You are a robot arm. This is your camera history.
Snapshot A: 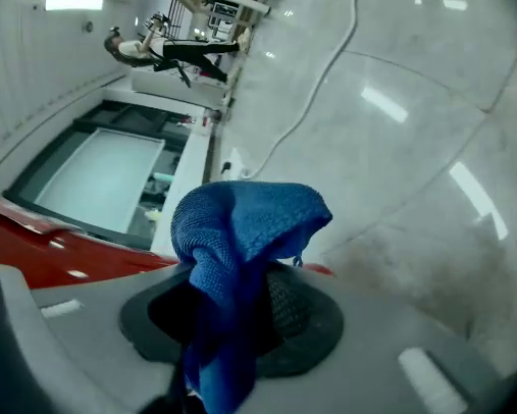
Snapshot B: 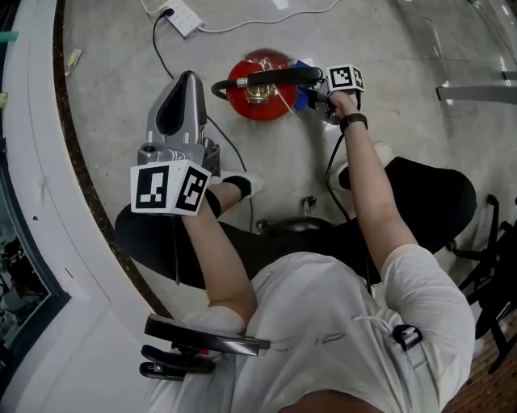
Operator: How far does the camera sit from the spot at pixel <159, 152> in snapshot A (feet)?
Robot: about 5.8 feet
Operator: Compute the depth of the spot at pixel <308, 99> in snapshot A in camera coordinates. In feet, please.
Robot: about 0.9 feet
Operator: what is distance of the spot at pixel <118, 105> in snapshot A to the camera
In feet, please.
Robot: about 5.9 feet
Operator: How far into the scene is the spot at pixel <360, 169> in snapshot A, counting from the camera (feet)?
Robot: about 0.6 feet
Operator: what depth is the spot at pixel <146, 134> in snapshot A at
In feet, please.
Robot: about 5.7 feet
